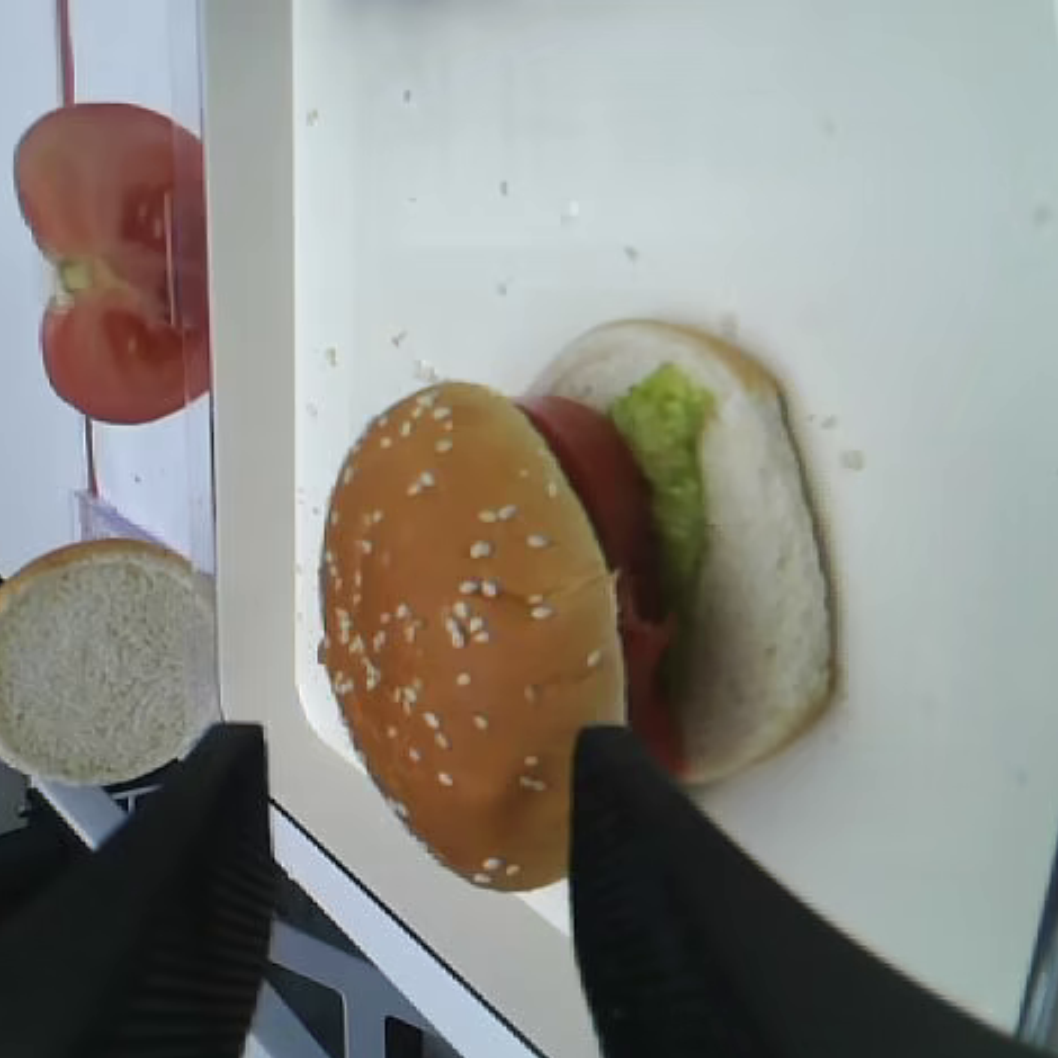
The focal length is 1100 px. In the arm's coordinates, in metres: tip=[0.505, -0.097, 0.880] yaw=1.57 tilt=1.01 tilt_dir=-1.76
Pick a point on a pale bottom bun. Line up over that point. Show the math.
Pale bottom bun: pixel (775, 566)
Where the gripper would land: (970, 644)
Offset right in the image ≈ -0.028 m
Offset up in the image ≈ 0.008 m
Image right, in the arm's axes = (cos(yaw), sin(yaw)) = (cos(1.57), sin(1.57)) = (0.001, 1.000)
Image up, in the arm's axes = (-sin(yaw), cos(yaw)) = (-1.000, 0.001)
Move = offset right * image right + offset up * image up = -0.028 * (0.001, 1.000) + 0.008 * (-1.000, 0.001) = (-0.008, -0.028) m
Goal = tip + move = (0.505, -0.097) + (-0.008, -0.028) = (0.497, -0.125) m
Distance to move = sqrt((-0.008)^2 + (-0.028)^2) = 0.029 m
Lined up to begin with (within 0.02 m)? 0.029 >= 0.02, so no
